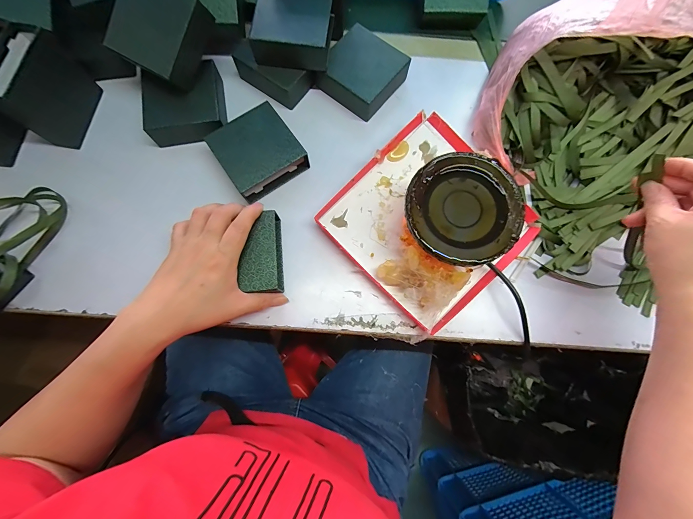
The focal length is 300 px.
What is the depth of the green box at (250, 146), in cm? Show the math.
Edge pixels: (237, 117), (280, 185)
Real size: about 10.0 cm
Apparent size = sqrt((280 - 237)^2 + (185 - 117)^2) = 80 px
Depth = focal length * real size / apparent size = 300 * 10.0 / 80 = 37.5 cm
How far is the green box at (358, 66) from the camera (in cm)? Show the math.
Edge pixels: (330, 47), (393, 93)
Real size: about 10.4 cm
Apparent size = sqrt((393 - 330)^2 + (93 - 47)^2) = 78 px
Depth = focal length * real size / apparent size = 300 * 10.4 / 78 = 40.0 cm
